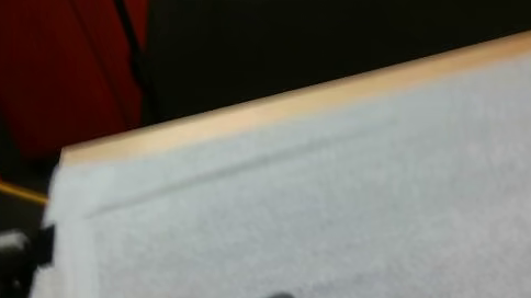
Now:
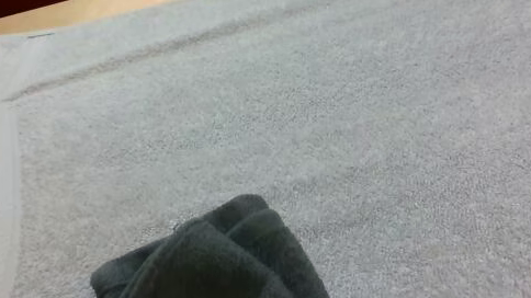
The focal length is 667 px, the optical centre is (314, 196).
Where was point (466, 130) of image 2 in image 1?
[448, 246]
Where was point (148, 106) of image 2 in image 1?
[198, 224]
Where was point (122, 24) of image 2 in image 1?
[175, 157]
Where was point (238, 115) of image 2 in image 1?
[270, 231]
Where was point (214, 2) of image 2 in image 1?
[248, 140]
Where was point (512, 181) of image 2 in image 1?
[483, 286]
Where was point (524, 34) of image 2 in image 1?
[494, 170]
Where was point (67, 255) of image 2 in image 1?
out of view
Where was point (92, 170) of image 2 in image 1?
[155, 274]
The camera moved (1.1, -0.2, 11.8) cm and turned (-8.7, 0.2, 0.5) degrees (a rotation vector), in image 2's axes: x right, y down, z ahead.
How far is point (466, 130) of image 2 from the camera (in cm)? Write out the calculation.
Match in image 1: (448, 246)
Lens distortion: small
Without the rotation = (448, 246) rotated by (8.7, -0.2, -0.5) degrees = (446, 143)
Parallax in x = 446 − 466 = -20 px
Pixels from centre = 446 − 314 = 132 px
Depth = (focal length × move right − pixels from centre × move ahead) / parallax = (667 × 1.1 − 132 × 11.8) / (-20) = (733.7 − 1557.6) / (-20) = -823.9 / (-20) = 41.2 cm
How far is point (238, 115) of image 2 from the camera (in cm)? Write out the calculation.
Match in image 1: (270, 231)
Lens distortion: small
Without the rotation = (270, 231) rotated by (8.7, -0.2, -0.5) degrees = (267, 130)
Parallax in x = 267 − 238 = 29 px
Pixels from centre = 267 − 314 = -47 px
Depth = (focal length × move right − pixels from centre × move ahead) / parallax = (667 × 1.1 − (-47) × 11.8) / 29 = (733.7 − (-554.6)) / 29 = 1288.3 / 29 = 44.4 cm
